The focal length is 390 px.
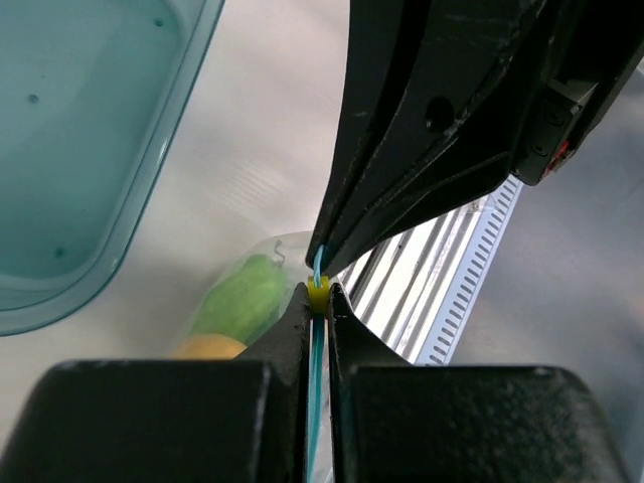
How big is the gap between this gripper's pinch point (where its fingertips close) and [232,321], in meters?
0.201

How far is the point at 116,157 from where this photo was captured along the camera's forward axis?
35.0cm

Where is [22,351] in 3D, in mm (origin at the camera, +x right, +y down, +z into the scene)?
(-240, 85, 308)

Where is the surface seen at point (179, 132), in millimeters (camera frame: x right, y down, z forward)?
(-138, -106, 371)

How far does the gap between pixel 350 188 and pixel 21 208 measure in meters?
0.316

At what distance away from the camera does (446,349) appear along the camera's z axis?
43.9cm

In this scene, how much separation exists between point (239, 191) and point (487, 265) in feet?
0.992

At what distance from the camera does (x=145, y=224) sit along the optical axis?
1.151 feet

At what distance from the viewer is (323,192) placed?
0.414 meters

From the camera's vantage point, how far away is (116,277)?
0.338 m

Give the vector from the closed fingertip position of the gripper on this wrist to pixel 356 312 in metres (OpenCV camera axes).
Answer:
(0.034, 0.053, 0.259)

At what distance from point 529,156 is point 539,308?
0.425 meters

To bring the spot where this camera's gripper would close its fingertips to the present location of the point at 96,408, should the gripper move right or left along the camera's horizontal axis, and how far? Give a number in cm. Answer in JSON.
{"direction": "left", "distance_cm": 1.7}

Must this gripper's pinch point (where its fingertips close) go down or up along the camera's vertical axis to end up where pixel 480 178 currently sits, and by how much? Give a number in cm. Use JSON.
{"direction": "up", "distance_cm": 4.2}

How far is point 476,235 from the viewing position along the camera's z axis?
473mm

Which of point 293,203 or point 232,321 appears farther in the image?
point 293,203

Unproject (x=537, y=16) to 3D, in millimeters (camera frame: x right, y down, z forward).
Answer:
(47, -51, 86)

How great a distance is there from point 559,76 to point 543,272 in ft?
1.473

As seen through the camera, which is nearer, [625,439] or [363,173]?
[363,173]

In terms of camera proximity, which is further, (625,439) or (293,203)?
(625,439)

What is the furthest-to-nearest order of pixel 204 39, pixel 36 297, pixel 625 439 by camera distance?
pixel 625 439
pixel 204 39
pixel 36 297

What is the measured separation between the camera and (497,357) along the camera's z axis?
0.460m

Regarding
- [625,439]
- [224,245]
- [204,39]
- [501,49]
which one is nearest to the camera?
[501,49]

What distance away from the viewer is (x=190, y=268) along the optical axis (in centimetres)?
35.9

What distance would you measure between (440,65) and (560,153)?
0.063 meters

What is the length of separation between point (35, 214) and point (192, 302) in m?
0.146

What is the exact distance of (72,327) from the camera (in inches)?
12.66
